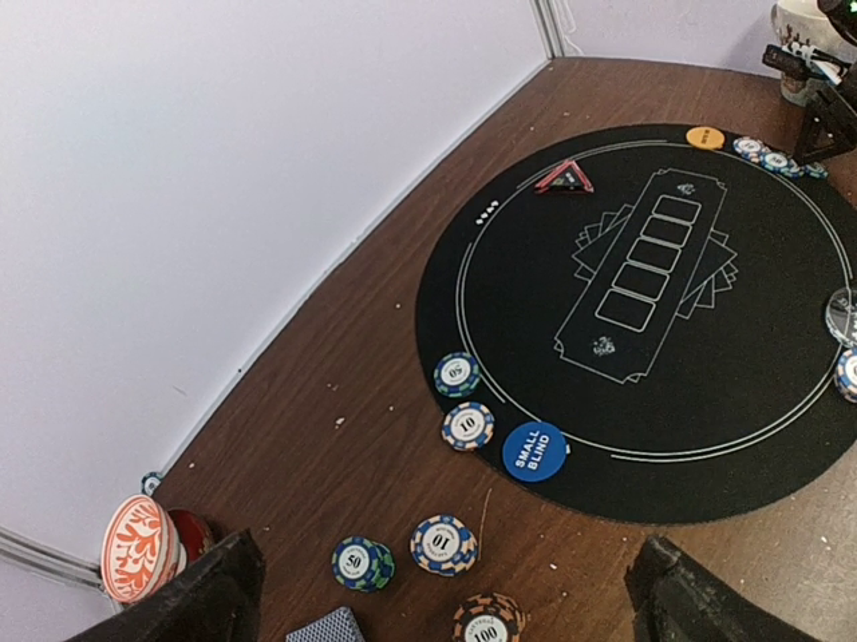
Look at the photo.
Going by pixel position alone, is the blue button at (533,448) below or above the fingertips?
Above.
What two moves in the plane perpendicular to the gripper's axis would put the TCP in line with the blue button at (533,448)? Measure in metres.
0.066 metres to the right and 0.125 metres down.
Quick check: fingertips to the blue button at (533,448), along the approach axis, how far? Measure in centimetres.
Approximately 19.9 centimetres.
